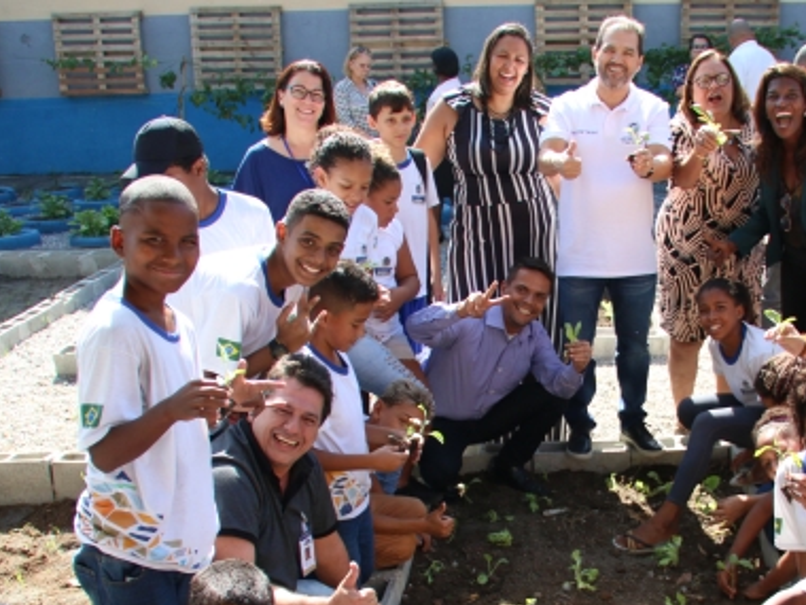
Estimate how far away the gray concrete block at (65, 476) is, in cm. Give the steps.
Edge pixels: (67, 452), (67, 499)
Actual size ≈ 24.6 cm
Size in the image = 499 − 452 = 47 px
Focal length ≈ 1120 px
Depth = focal length × actual size / size in the image = 1120 × 24.6 / 47 = 586.2 cm
